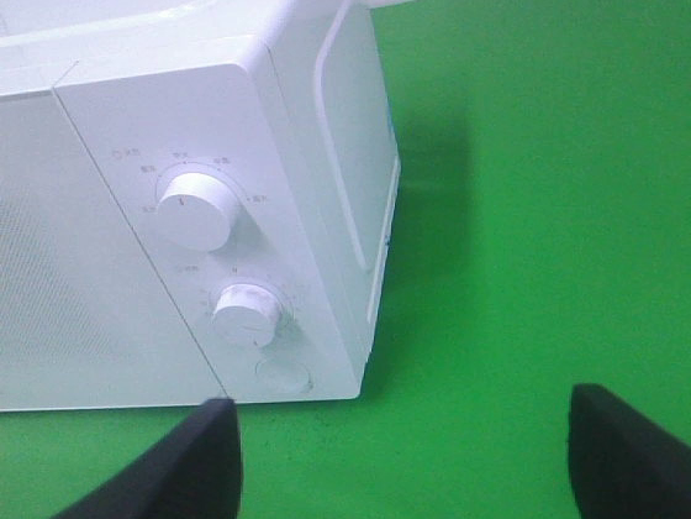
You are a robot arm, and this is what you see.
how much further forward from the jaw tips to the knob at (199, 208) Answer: About 191 millimeters.
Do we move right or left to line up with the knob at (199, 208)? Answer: Left.
